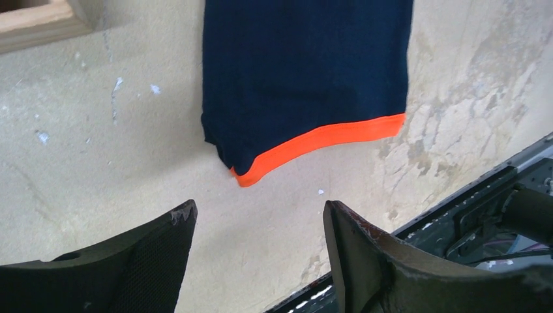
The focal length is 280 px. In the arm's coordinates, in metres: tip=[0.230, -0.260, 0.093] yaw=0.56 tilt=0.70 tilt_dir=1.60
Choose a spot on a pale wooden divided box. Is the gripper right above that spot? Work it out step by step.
Pale wooden divided box: at (51, 21)
Spot straight below the gripper: (234, 173)
Gap right in the picture ≈ -0.088 m
Gap up in the picture ≈ 0.088 m
Picture right, in the arm's axes = (cos(yaw), sin(yaw)) = (cos(0.56), sin(0.56)) = (0.847, 0.531)
Picture up, in the arm's axes = (-sin(yaw), cos(yaw)) = (-0.531, 0.847)
Move = gap right × picture right + gap up × picture up = -0.088 × (0.847, 0.531) + 0.088 × (-0.531, 0.847) = (-0.121, 0.028) m
Goal = tip + move = (0.230, -0.260) + (-0.121, 0.028) = (0.109, -0.232) m
Length of the move = √((-0.121)² + 0.028²) = 0.124 m
Lined up (within 0.02 m)? 0.124 ≥ 0.02, so no
